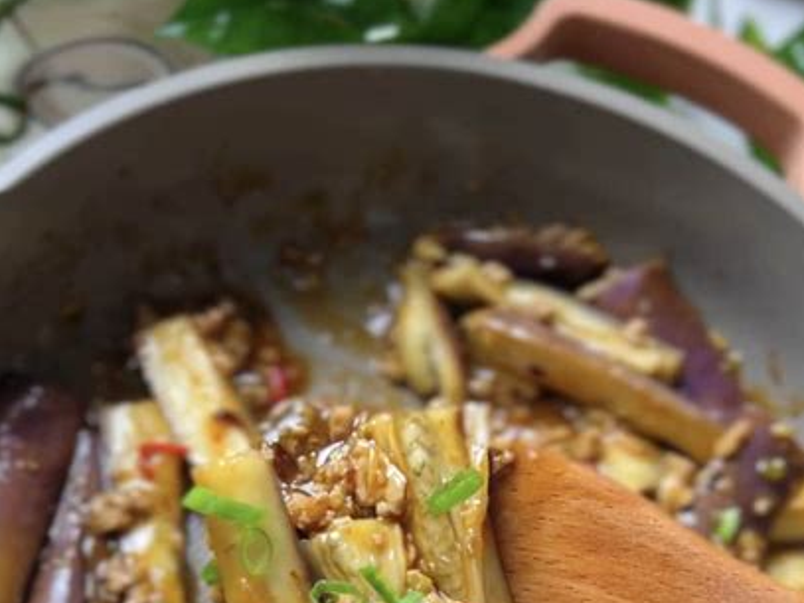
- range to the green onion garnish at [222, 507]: 45.2 centimeters
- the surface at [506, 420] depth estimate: 62.0 centimeters
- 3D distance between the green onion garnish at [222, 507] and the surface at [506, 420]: 18.4 centimeters
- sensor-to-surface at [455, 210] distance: 65.0 centimeters
